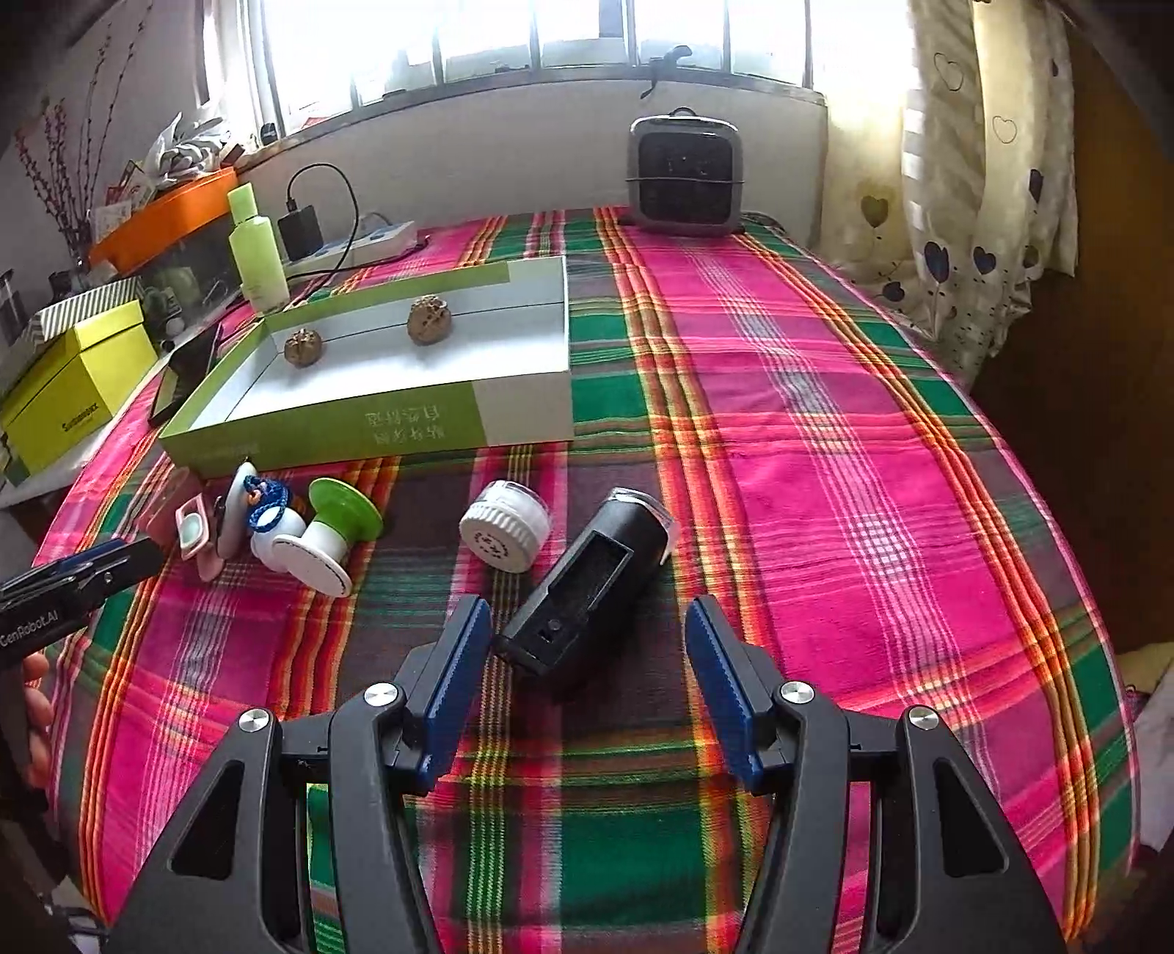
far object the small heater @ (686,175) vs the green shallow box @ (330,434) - The small heater.
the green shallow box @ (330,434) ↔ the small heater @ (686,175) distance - 0.399 metres.
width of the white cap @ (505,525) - 0.026 metres.
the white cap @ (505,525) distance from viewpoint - 0.135 metres.
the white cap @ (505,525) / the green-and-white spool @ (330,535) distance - 0.065 metres.
